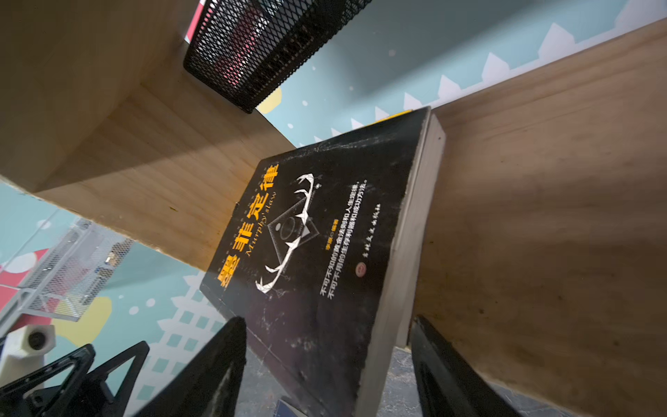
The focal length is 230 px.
the black book at <325, 252> distance to camera - 13 cm
point <230, 91> camera distance - 28 cm
point <307, 378> distance from viewpoint - 10 cm
